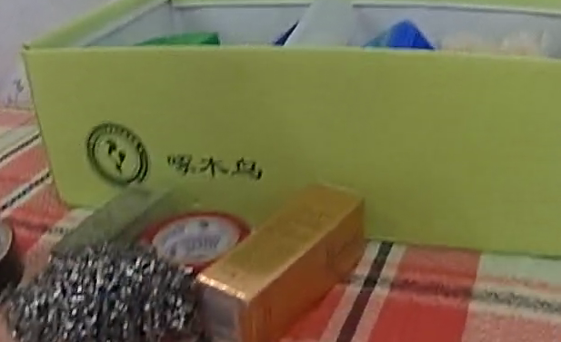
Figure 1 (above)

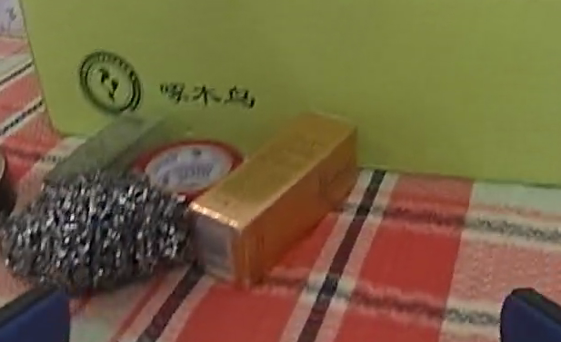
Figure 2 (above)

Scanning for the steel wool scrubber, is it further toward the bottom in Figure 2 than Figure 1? No
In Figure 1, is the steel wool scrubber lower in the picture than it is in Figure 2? Yes
